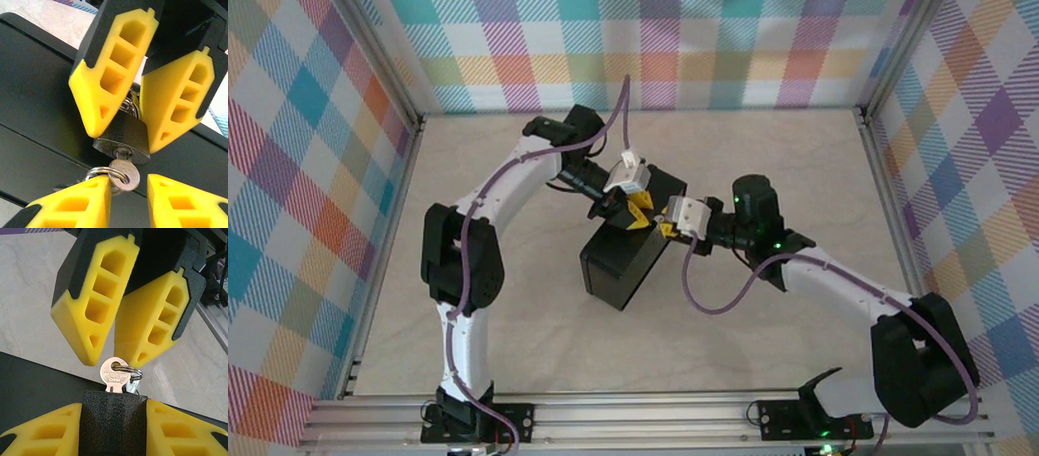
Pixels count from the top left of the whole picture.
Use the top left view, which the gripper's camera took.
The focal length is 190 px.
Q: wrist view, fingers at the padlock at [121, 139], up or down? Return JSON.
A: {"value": "up"}
